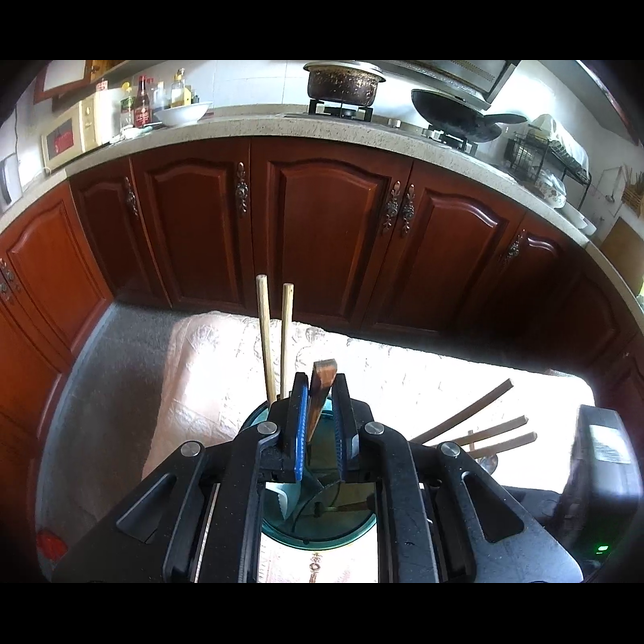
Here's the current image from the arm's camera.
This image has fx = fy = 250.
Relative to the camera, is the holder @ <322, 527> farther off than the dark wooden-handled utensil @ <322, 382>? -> yes
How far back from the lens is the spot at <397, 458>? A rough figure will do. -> 6 centimeters
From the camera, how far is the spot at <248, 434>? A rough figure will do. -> 8 centimeters
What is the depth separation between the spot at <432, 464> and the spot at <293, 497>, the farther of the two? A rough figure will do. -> 10 centimeters
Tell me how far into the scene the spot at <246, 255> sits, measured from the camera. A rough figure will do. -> 74 centimeters
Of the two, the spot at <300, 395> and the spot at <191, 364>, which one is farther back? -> the spot at <191, 364>
